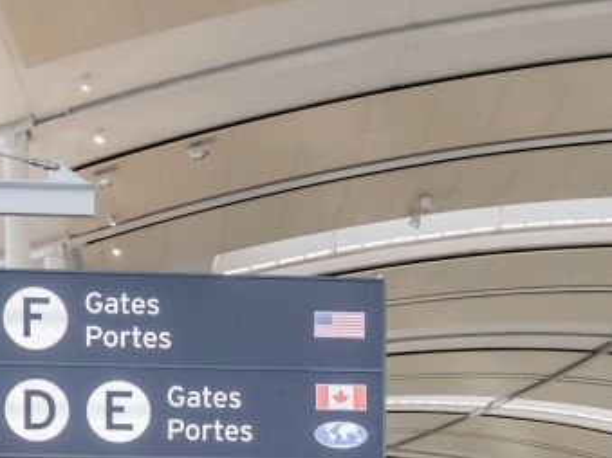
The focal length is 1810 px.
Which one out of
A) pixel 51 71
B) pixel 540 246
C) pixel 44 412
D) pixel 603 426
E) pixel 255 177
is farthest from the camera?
pixel 603 426

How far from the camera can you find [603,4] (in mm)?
18917

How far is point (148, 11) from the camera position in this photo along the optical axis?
17.2 m

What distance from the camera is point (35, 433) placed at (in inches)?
316

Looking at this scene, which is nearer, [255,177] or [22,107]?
[22,107]

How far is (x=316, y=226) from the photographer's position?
27.5 m

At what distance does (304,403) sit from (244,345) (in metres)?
0.38

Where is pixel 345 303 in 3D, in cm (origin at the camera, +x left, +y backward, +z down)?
(-18, -835, 34)

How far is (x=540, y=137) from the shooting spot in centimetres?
2392

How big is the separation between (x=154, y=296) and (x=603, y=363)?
30387mm

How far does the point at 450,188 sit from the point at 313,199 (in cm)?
196

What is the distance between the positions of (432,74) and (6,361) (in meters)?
13.7

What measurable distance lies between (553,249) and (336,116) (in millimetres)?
9035

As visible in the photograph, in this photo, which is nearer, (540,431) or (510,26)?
(510,26)

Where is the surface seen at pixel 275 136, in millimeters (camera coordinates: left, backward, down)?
(385, -22672, -1163)

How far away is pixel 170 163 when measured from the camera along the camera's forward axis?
75.9 ft

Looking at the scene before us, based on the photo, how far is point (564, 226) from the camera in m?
28.9

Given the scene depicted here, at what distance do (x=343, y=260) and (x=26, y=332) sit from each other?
74.7 ft

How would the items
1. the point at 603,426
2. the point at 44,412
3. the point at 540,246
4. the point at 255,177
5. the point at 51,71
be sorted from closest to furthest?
the point at 44,412, the point at 51,71, the point at 255,177, the point at 540,246, the point at 603,426

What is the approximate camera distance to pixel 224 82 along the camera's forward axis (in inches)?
780

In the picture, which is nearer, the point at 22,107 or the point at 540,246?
the point at 22,107

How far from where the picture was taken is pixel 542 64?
69.5 ft

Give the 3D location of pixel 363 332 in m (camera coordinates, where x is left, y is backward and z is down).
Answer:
(-0.26, -8.33, 0.47)
